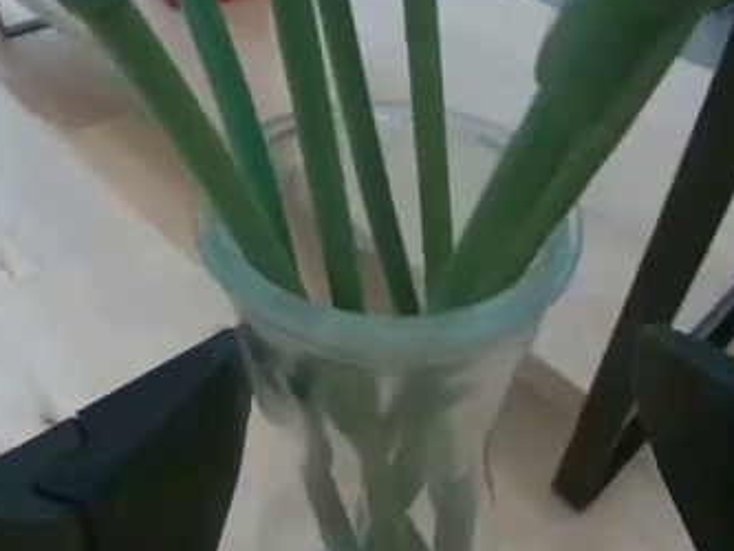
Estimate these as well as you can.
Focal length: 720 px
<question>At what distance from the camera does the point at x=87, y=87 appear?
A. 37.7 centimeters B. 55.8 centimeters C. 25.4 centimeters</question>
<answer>A. 37.7 centimeters</answer>
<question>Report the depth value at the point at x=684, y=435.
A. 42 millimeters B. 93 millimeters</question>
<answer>B. 93 millimeters</answer>
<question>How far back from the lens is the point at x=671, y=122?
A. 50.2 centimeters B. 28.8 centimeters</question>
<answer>B. 28.8 centimeters</answer>
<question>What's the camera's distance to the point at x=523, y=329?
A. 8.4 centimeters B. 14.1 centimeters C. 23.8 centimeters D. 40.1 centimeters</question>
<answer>A. 8.4 centimeters</answer>
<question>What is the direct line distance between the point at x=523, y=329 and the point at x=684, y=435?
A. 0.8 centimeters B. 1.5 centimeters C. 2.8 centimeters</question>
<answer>C. 2.8 centimeters</answer>
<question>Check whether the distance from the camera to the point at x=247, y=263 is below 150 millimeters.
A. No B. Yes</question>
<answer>B. Yes</answer>
